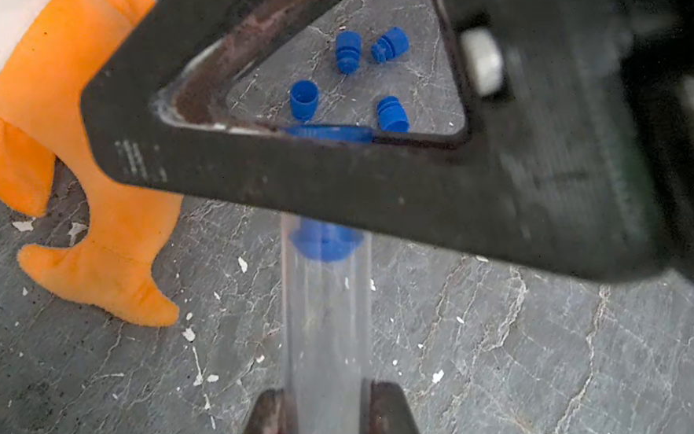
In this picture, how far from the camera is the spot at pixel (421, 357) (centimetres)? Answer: It's about 25.6 centimetres away.
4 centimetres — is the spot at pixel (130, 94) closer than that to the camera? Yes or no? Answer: No
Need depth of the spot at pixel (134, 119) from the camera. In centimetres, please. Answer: The spot at pixel (134, 119) sits about 7.9 centimetres away.
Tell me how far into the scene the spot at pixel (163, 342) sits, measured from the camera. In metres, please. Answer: 0.242 metres.
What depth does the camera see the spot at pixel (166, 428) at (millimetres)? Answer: Approximately 231 millimetres.
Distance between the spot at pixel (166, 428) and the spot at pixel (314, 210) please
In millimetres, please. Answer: Somewhere around 193 millimetres.
